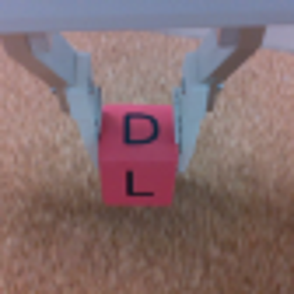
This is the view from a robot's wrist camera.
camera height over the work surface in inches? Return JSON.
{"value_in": 6.7}
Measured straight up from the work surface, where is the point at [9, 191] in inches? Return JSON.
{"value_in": 0.0}
